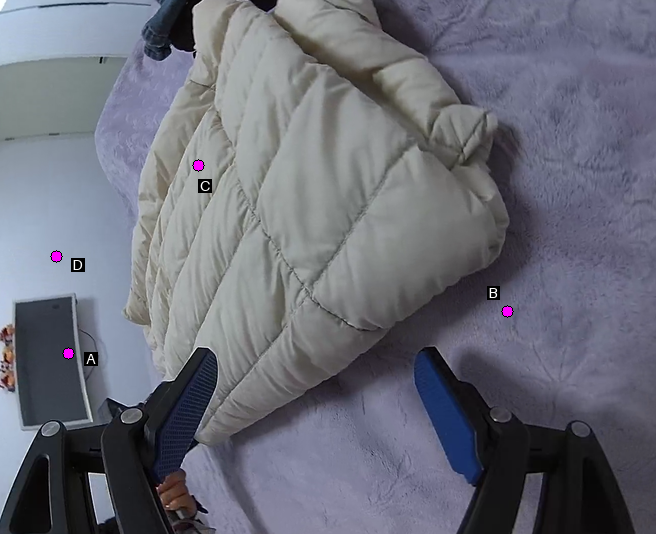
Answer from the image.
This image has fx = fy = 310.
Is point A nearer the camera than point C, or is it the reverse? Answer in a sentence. Between point A and point C, the one closer to the camera is point C.
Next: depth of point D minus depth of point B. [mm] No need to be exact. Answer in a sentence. The distance from the camera to point D exceeds that to point B by 1178 millimetres.
